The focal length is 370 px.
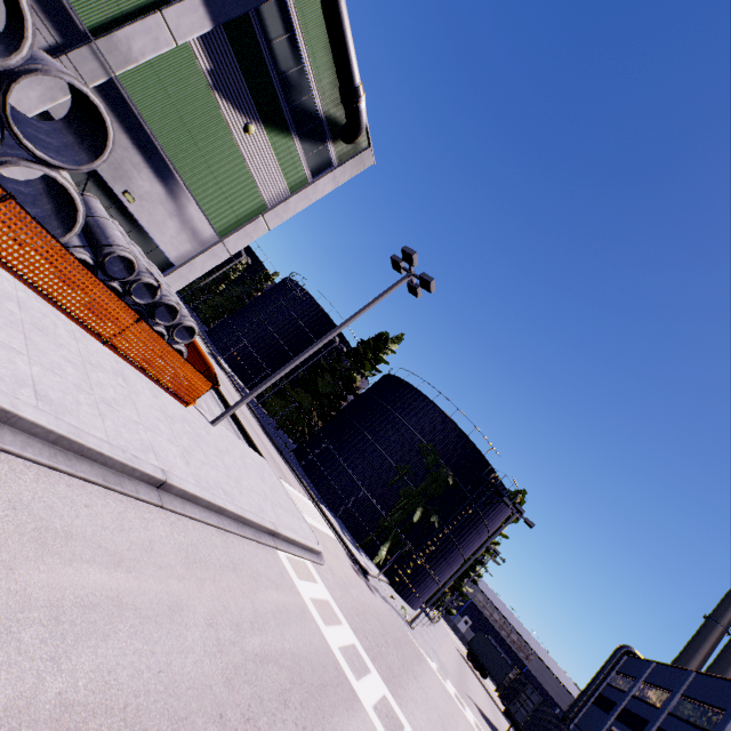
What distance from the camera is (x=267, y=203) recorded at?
19109 mm

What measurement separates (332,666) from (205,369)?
11.1m

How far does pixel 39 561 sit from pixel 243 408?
78.1 feet

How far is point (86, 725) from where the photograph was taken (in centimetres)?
304

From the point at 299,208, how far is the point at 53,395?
56.7 ft

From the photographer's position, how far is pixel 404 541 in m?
28.2

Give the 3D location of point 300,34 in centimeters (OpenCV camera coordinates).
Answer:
(-278, -1422, 1572)

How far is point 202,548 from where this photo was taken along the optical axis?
6848 millimetres

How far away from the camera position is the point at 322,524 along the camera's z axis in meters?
21.1

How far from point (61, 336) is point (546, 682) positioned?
8414 cm

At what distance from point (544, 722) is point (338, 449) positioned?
2296 centimetres

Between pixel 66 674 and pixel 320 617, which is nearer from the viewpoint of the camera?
pixel 66 674

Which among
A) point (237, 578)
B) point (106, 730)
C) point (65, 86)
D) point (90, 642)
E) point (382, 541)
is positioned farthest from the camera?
point (382, 541)

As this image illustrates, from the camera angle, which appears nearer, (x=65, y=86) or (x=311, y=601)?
(x=311, y=601)

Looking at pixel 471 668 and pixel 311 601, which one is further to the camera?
pixel 471 668

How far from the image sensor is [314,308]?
4234 cm

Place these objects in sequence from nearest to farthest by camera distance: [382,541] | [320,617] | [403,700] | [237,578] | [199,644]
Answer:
[199,644] < [237,578] < [320,617] < [403,700] < [382,541]

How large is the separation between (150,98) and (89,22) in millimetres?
2386

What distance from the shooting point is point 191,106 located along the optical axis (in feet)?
48.6

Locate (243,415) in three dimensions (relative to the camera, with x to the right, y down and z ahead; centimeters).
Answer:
(-808, 330, 2428)

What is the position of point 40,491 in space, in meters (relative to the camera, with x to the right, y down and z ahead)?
(-3.89, 1.51, 4.38)

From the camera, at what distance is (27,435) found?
4.74 m

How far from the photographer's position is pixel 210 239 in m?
18.3
